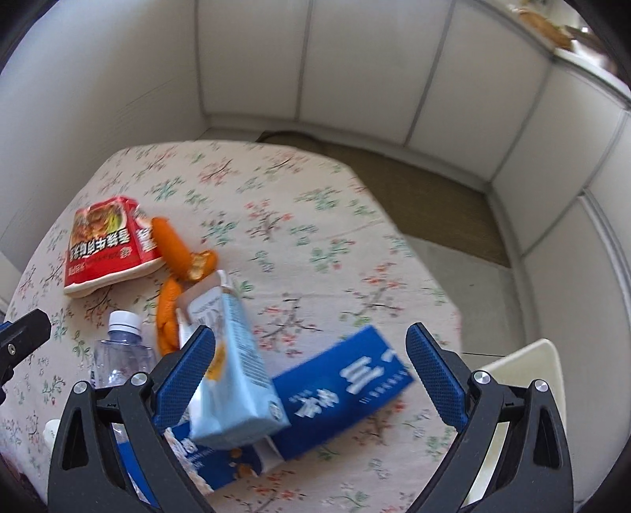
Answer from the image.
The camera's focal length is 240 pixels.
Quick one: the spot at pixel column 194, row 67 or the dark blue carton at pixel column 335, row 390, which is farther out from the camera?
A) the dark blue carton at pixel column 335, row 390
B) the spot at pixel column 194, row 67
B
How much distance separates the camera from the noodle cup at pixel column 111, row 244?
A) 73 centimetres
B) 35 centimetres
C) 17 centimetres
C
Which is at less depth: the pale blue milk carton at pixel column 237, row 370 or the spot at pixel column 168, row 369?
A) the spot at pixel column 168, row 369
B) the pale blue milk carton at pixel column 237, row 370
A
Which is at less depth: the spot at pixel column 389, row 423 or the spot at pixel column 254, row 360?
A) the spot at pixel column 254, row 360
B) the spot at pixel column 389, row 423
A
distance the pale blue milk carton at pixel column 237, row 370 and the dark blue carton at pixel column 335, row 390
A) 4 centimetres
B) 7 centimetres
B
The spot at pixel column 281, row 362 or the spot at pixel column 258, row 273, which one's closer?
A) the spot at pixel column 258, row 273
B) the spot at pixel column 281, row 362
B
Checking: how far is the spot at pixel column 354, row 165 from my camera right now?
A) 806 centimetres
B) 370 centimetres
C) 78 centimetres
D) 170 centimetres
C
